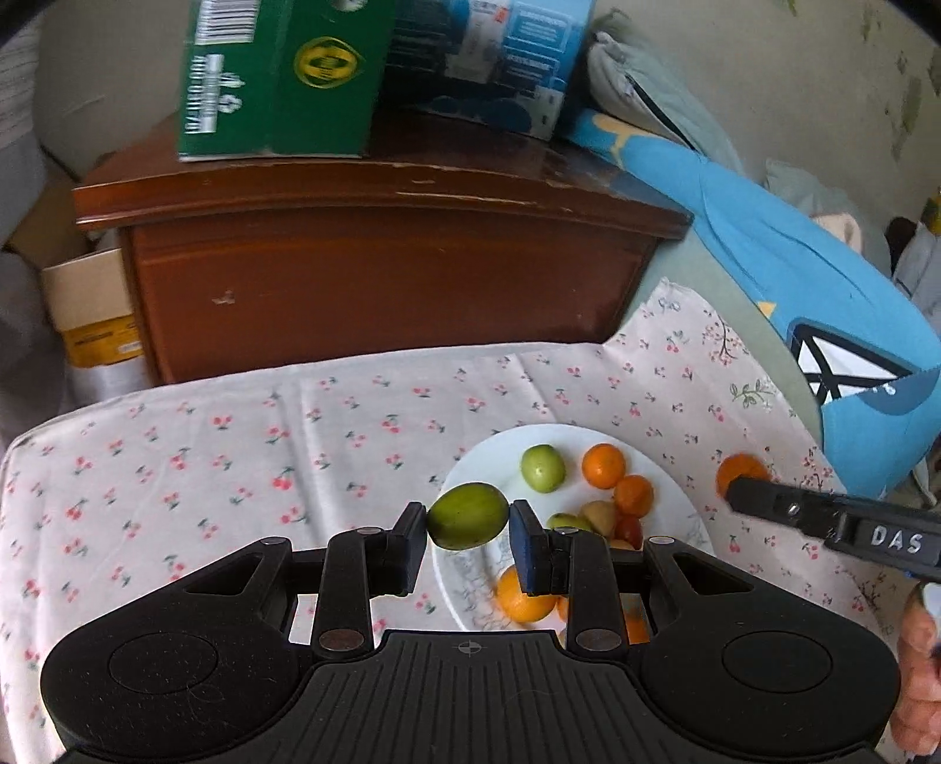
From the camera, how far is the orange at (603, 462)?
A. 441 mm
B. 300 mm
B

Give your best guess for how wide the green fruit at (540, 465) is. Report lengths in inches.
1.1 in.

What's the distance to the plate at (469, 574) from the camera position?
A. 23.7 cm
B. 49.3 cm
A

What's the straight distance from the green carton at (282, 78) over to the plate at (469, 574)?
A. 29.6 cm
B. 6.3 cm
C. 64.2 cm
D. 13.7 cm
A

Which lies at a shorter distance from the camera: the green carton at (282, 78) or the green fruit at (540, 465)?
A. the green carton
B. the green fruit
A

